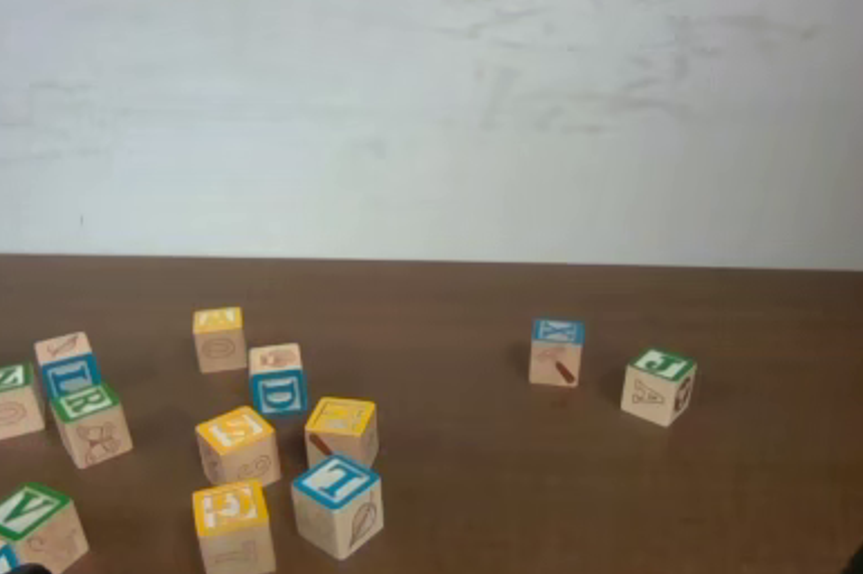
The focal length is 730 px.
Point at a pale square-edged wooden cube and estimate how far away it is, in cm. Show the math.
Location: (232, 514)
Endpoints: (198, 539), (268, 526)
Size in the image = √((268 - 198)² + (539 - 526)²) = 71 px
Physical size ≈ 3.0 cm
Distance from the camera = focal length × physical size / size in the image = 730 × 3.0 / 71 = 30.8 cm
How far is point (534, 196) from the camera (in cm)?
59.5
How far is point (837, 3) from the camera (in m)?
0.505
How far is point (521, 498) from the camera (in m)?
0.366
